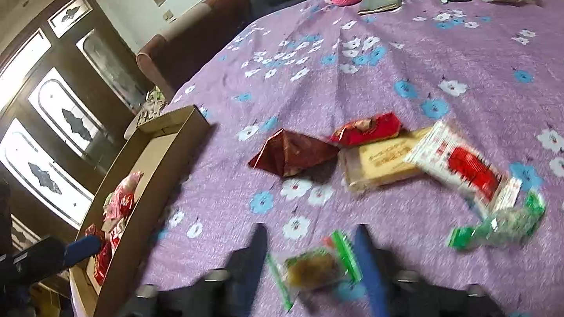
Is the brown cardboard box seen at (164,164) supposed to come closer to the camera or go farther from the camera to get to the red snack packet seen at (382,127)? closer
In the photo, does the red snack packet seen at (382,127) lie right or left of the brown cardboard box seen at (164,164)? right
Check this for me: is the red snack packet seen at (382,127) narrower than 4 cm? Yes
